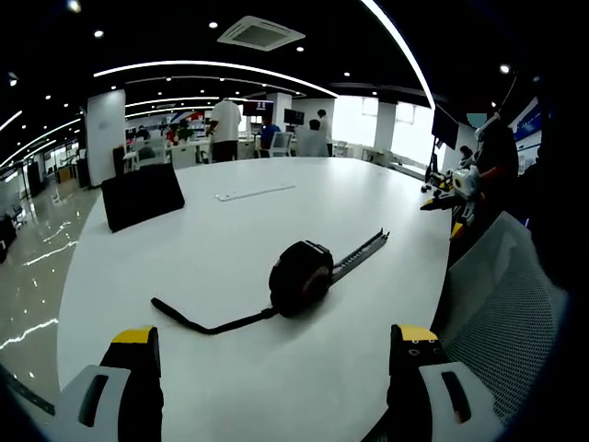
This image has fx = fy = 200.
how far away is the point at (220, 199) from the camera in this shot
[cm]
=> 54cm
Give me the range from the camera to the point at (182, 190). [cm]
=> 61cm
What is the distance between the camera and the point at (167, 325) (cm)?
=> 20cm
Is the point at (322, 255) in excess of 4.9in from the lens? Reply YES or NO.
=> YES
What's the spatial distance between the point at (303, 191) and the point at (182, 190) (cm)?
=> 42cm
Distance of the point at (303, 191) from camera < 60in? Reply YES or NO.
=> YES
